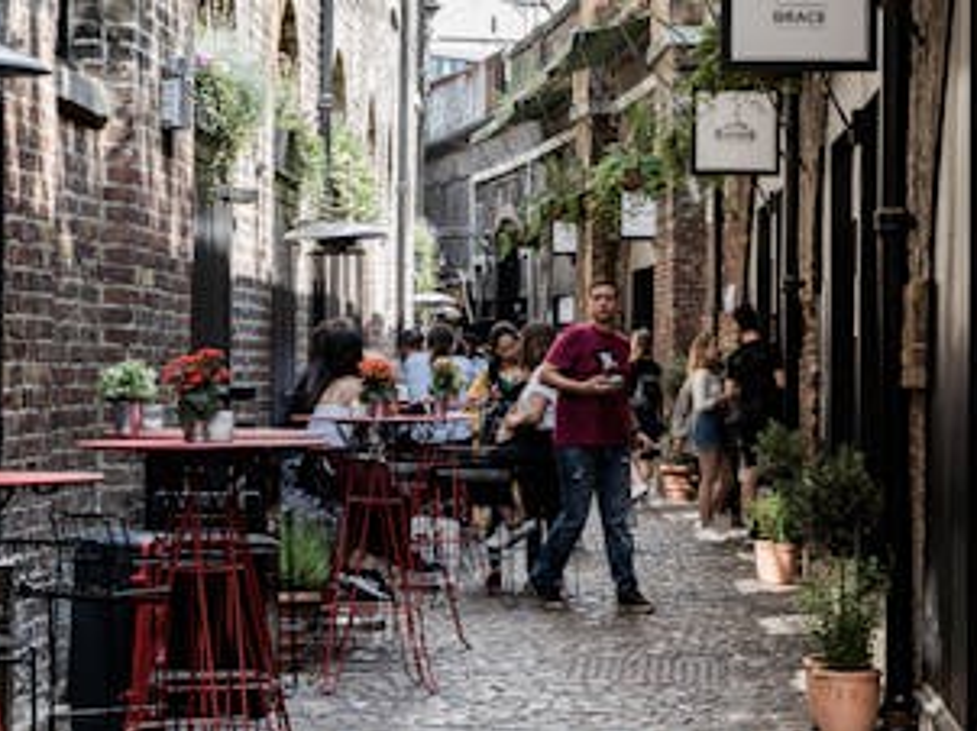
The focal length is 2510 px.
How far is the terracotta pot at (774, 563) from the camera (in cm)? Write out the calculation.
Edge pixels: (773, 540), (773, 587)
Actual size ≈ 27.9 cm
Size in the image = 587 - 540 = 47 px
Distance = focal length * actual size / size in the image = 2510 * 27.9 / 47 = 1490.0 cm
